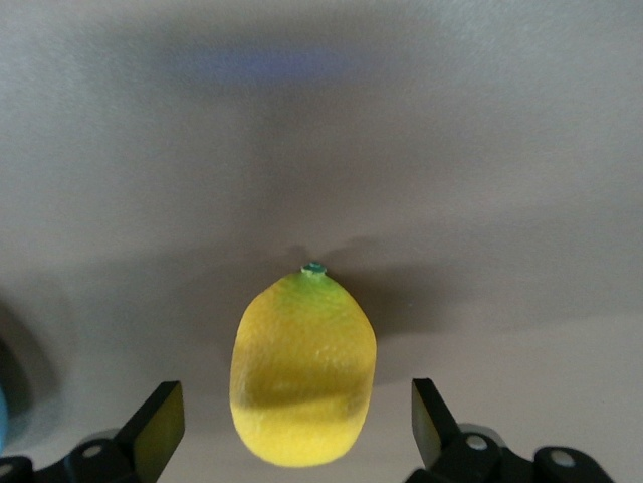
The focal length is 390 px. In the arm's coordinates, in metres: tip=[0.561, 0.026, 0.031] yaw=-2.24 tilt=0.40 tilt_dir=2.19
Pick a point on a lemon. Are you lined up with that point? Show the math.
Lemon: pixel (304, 351)
Where the gripper would land: (298, 384)
Error right in the image ≈ 0.005 m
Error up in the image ≈ 0.027 m
Image right, in the arm's axes = (cos(yaw), sin(yaw)) = (cos(-2.24), sin(-2.24)) = (-0.620, -0.784)
Image up, in the arm's axes = (-sin(yaw), cos(yaw)) = (0.784, -0.620)
Move = error right × image right + error up × image up = 0.005 × (-0.620, -0.784) + 0.027 × (0.784, -0.620) = (0.018, -0.021) m
Goal = tip + move = (0.561, 0.026) + (0.018, -0.021) = (0.579, 0.005) m
Length of the move = √(0.018² + (-0.021)²) = 0.028 m
Lined up (within 0.02 m)? 0.028 ≥ 0.02, so no
